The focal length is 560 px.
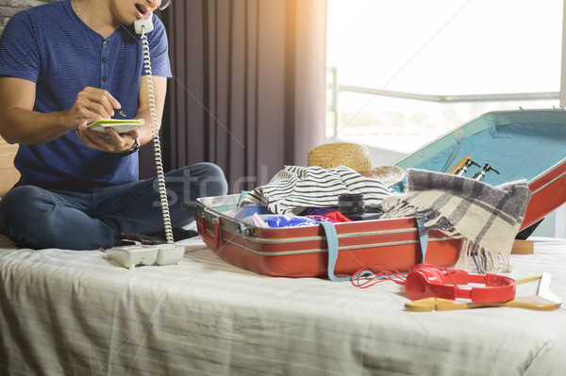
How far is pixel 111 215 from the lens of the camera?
4.81ft

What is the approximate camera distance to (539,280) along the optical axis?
93cm

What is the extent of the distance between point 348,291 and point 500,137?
3.84 ft

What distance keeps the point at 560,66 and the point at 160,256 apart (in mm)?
1996

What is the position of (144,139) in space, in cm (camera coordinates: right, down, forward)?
(-36, -13, 146)

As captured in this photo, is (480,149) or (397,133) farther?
(397,133)

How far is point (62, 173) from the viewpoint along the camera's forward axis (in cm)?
155

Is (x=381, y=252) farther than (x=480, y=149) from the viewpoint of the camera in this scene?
No

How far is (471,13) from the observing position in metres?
4.18

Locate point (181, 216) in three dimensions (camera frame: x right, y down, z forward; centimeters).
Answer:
(-27, 7, 146)

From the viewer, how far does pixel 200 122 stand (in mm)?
2932

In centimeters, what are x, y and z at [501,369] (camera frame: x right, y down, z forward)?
(25, 21, 64)

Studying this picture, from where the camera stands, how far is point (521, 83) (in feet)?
17.0

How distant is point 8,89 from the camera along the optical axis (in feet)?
4.66

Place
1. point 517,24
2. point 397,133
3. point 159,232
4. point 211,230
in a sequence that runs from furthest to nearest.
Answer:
point 397,133 → point 517,24 → point 159,232 → point 211,230

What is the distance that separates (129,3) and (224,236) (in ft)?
2.40

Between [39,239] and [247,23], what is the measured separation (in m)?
1.71

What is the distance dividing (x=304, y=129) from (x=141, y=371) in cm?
183

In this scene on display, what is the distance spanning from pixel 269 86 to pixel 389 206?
1.65 metres

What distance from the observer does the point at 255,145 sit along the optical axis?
8.98ft

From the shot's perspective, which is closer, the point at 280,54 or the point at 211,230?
the point at 211,230

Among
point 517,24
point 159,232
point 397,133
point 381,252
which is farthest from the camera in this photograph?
point 397,133

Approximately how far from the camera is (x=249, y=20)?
264cm
